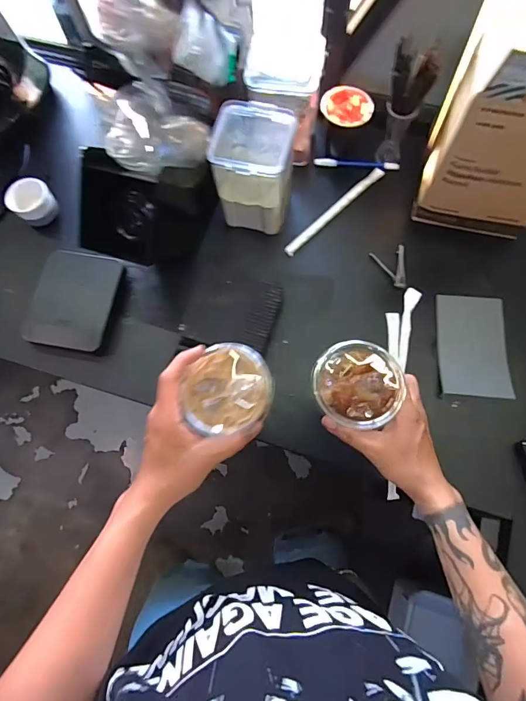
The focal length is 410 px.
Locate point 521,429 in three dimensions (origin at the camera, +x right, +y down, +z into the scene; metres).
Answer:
(0.373, 0.115, 0.593)

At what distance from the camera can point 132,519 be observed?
0.390 meters

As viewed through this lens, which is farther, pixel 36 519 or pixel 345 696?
pixel 36 519

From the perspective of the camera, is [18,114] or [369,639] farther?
[18,114]

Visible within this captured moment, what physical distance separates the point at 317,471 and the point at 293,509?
0.155 m

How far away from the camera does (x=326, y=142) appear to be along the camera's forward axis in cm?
73.7

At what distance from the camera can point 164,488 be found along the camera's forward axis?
15.94 inches

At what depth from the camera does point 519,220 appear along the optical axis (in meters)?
0.621

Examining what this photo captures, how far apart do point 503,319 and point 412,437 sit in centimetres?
31.6

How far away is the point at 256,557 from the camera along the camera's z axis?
1391 mm

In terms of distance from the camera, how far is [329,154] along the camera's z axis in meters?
0.747

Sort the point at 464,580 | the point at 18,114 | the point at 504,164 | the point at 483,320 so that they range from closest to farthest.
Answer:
the point at 464,580
the point at 504,164
the point at 483,320
the point at 18,114

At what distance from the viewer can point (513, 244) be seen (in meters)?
0.669

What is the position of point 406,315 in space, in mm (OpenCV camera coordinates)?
(167, -41, 478)

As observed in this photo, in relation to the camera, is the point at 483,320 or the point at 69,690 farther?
the point at 483,320

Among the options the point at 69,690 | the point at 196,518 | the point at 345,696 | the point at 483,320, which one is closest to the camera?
the point at 345,696

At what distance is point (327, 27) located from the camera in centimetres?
63.0

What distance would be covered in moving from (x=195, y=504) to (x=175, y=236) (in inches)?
41.52

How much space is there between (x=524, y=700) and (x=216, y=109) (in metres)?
0.735

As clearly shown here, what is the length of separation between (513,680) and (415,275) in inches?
21.08

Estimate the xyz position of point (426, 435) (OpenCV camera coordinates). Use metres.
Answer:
(0.182, 0.095, 0.456)

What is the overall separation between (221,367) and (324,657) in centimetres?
26.7

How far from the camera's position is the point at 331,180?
2.453ft
